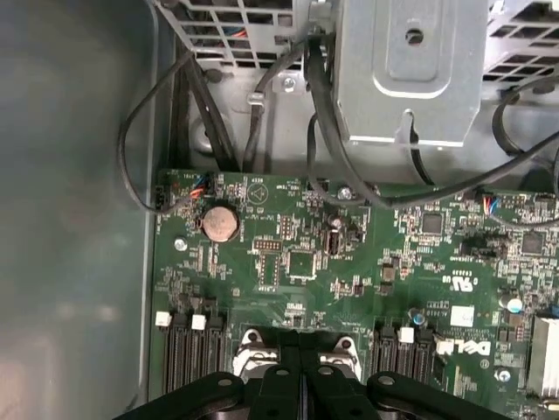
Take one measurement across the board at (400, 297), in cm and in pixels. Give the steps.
Actual size ≈ 23.9 cm
Edges: (153, 283), (549, 306)
Size in the image = sqrt((549 - 153)^2 + (306 - 283)^2) = 397 px
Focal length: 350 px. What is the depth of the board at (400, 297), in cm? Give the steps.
Distance from the camera = focal length * actual size / size in the image = 350 * 23.9 / 397 = 21.1 cm
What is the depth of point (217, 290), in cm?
21.1
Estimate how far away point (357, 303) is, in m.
0.208
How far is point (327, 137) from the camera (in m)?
0.134
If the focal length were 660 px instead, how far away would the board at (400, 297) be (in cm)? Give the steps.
Distance from the camera = focal length * actual size / size in the image = 660 * 23.9 / 397 = 39.7 cm
